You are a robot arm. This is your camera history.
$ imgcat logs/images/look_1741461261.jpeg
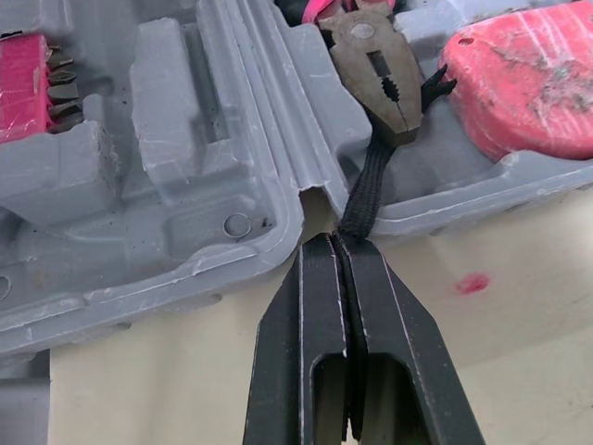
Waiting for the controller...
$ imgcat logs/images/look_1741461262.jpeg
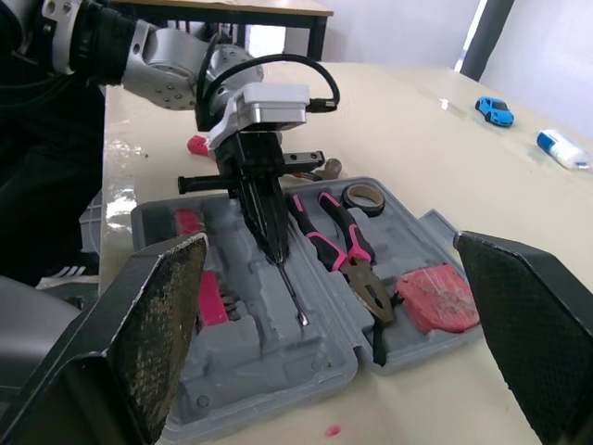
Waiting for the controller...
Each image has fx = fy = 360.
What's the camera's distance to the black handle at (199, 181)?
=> The depth is 289 millimeters.
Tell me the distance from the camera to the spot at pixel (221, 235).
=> About 300 millimeters from the camera.
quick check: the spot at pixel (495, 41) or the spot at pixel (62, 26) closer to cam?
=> The closer one is the spot at pixel (62, 26).
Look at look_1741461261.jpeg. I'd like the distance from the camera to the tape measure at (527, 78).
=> It's 108 millimeters away.
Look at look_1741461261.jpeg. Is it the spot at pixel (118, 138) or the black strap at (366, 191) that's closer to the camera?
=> The black strap at (366, 191) is the nearer one.
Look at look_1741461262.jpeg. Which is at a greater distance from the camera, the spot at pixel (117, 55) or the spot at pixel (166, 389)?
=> The spot at pixel (117, 55) is deeper.
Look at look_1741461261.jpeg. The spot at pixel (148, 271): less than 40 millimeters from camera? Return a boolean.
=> False
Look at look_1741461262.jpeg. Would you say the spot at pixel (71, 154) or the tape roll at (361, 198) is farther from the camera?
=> The spot at pixel (71, 154) lies farther out.
